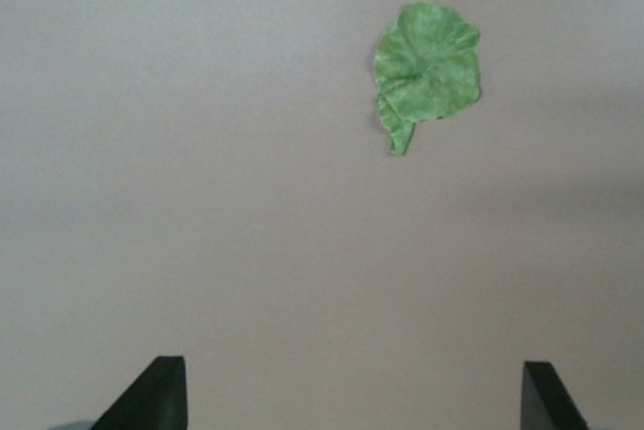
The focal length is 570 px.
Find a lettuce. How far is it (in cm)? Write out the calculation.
Location: (425, 72)
Opposite edges: (375, 79), (480, 76)
Apparent size = √((480 - 375)² + (79 - 76)²) = 105 px
Actual size ≈ 10.2 cm
Distance from the camera = focal length × actual size / apparent size = 570 × 10.2 / 105 = 55.4 cm
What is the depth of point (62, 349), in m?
0.65
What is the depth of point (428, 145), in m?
0.58
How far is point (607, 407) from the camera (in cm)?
61.8
